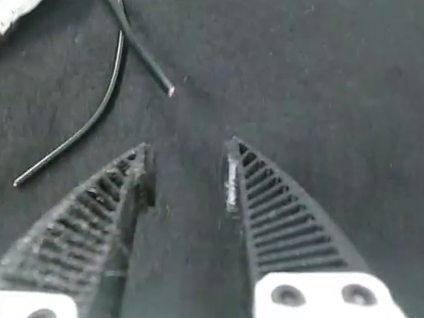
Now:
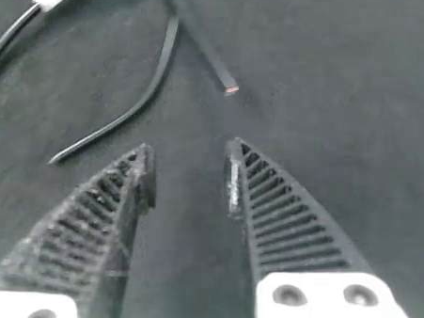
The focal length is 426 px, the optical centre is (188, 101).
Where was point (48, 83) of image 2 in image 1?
[3, 110]
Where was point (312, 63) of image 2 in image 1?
[263, 54]
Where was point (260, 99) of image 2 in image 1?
[214, 96]
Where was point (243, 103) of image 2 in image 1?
[198, 103]
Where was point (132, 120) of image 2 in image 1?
[89, 135]
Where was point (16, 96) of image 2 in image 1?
out of view
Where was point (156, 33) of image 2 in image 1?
[105, 46]
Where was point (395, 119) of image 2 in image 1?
[349, 98]
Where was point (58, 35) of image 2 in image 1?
[9, 62]
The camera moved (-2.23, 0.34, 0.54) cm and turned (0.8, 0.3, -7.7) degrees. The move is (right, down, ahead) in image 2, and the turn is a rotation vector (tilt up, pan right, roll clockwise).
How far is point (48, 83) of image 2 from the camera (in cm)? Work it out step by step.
Same point in image 1: (3, 110)
Lens distortion: small
Corrected for the turn = (3, 110) rotated by (-0.8, -0.3, 7.7) degrees = (0, 91)
Disparity in x = 0 - 48 = -48 px
Pixels from centre = 0 - 188 = -188 px
Depth = (focal length × move right - pixels from centre × move ahead) / disparity = (426 × (-2.23) - (-188) × 0.54) / (-48) = (-949.98 - (-101.52)) / (-48) = -848.46 / (-48) = 17.7 cm
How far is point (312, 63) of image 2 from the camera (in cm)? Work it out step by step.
Same point in image 1: (263, 54)
Lens distortion: small
Corrected for the turn = (263, 54) rotated by (-0.8, -0.3, 7.7) degrees = (266, 70)
Disparity in x = 266 - 312 = -46 px
Pixels from centre = 266 - 188 = 78 px
Depth = (focal length × move right - pixels from centre × move ahead) / disparity = (426 × (-2.23) - 78 × 0.54) / (-46) = (-949.98 - 42.12) / (-46) = -992.1 / (-46) = 21.6 cm
